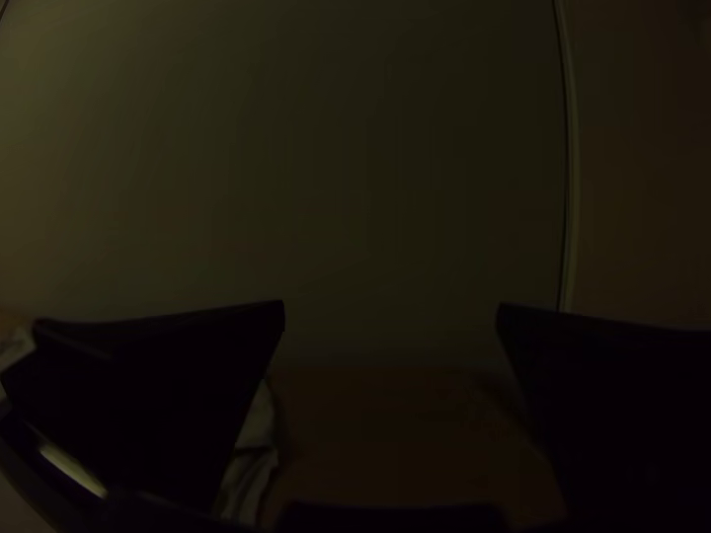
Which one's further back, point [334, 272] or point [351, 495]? point [334, 272]
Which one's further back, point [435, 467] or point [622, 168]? point [622, 168]
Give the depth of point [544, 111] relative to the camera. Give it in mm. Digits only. 606
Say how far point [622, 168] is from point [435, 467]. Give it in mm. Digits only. 655
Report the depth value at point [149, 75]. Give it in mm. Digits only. 536
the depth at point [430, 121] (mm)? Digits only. 591
